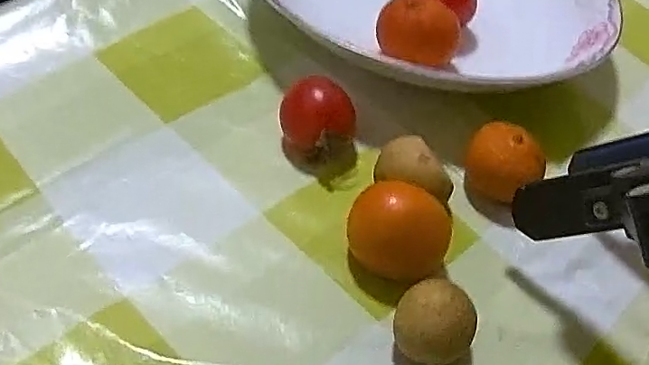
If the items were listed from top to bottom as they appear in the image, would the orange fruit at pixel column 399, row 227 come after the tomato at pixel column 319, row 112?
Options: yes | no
yes
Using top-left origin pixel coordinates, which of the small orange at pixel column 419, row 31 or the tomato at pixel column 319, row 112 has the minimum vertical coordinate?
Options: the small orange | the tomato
the small orange
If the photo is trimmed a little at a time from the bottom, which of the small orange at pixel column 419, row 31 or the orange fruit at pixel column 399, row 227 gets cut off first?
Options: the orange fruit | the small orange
the orange fruit
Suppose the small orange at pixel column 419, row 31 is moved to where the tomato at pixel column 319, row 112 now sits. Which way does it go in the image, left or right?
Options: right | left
left
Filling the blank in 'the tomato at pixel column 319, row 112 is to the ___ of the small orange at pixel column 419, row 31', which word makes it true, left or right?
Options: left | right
left
